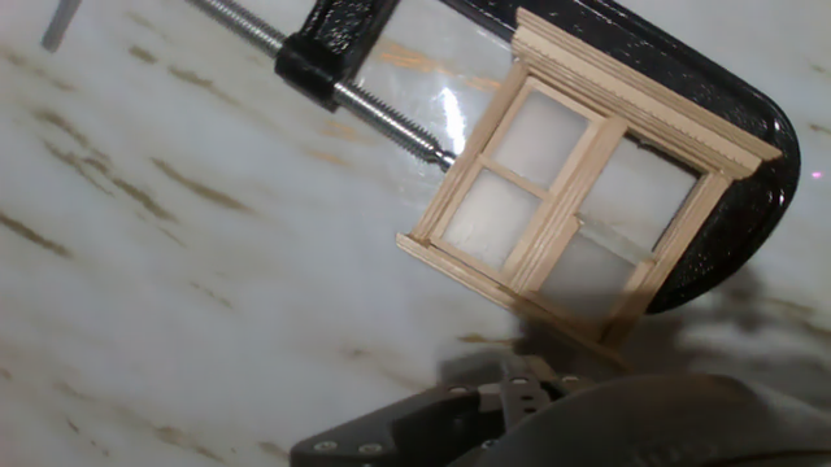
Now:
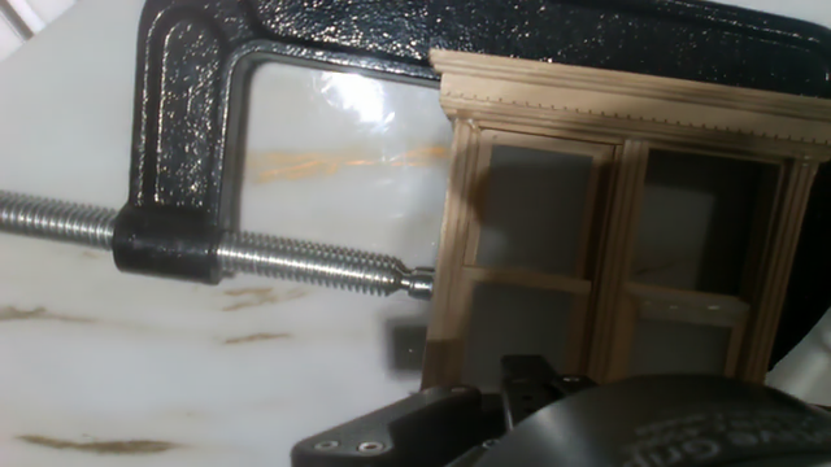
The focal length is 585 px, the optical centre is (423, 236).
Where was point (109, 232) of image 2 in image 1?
[279, 45]
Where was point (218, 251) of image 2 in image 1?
[336, 84]
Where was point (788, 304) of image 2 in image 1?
[682, 271]
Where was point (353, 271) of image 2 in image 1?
[411, 132]
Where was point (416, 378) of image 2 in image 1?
[418, 228]
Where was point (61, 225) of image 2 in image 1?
[254, 29]
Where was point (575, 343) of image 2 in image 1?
[531, 234]
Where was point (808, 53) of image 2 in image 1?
[756, 112]
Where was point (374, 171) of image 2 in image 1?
[451, 81]
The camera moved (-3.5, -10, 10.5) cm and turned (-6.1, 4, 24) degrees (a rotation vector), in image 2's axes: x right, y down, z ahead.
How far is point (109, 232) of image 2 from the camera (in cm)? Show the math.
In image 1: (279, 45)
Lens distortion: small
Without the rotation = (279, 45) rotated by (6.1, -4, -24) degrees = (147, 59)
Shift in y = 59 − 232 = -173 px
Pixels from centre = 59 − 236 = -177 px
Depth = (focal length × move down − pixels from centre × move ahead) / shift = (585 × (-10) − (-177) × 10.5) / (-173) = (-5850 − (-1858.5)) / (-173) = -3991.5 / (-173) = 23.1 cm
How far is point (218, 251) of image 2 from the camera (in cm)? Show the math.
In image 1: (336, 84)
Lens distortion: small
Without the rotation = (336, 84) rotated by (6.1, -4, -24) degrees = (221, 74)
Shift in y = 74 − 251 = -177 px
Pixels from centre = 74 − 236 = -162 px
Depth = (focal length × move down − pixels from centre × move ahead) / shift = (585 × (-10) − (-162) × 10.5) / (-177) = (-5850 − (-1701)) / (-177) = -4149 / (-177) = 23.4 cm
